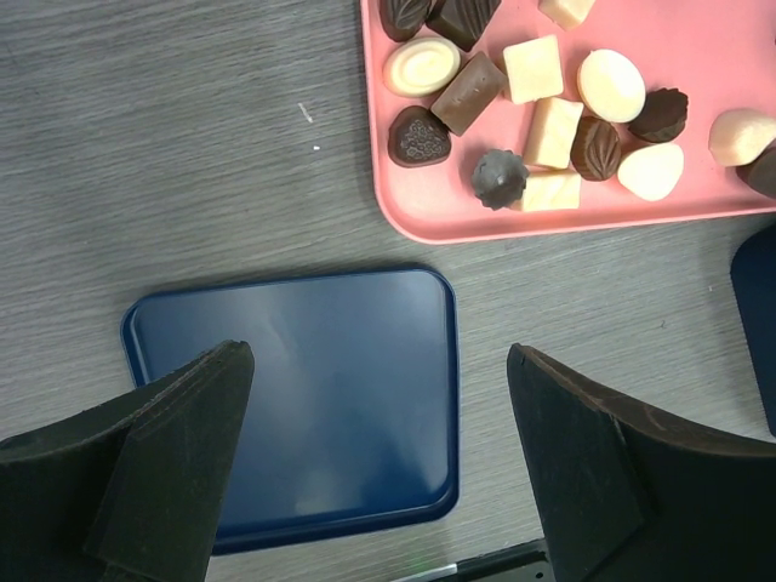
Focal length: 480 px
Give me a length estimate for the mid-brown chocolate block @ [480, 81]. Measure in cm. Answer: I'd say 3 centimetres.
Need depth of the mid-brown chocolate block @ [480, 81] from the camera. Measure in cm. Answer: That's 23 centimetres.
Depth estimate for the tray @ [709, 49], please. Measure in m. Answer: That's 0.25 metres.
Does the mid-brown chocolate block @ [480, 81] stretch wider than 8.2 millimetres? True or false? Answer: true
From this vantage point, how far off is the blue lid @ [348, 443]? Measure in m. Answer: 0.31 metres from the camera.
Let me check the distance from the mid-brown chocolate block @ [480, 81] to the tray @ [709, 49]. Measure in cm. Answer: approx 14 centimetres
